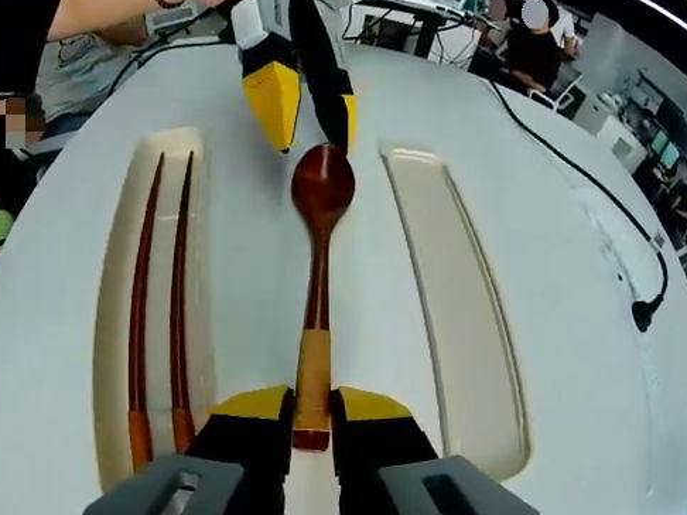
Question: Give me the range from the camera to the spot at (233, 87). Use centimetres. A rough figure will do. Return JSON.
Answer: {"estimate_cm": 26}

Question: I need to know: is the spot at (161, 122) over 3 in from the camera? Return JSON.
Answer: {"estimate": true}

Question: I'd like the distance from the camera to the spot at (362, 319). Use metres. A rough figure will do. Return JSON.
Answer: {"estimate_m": 0.15}

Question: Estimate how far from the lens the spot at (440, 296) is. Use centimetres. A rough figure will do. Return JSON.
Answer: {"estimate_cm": 16}

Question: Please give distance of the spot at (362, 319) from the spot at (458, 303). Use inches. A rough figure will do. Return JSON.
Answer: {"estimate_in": 2}

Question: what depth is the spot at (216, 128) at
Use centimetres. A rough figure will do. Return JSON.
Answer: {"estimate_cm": 21}

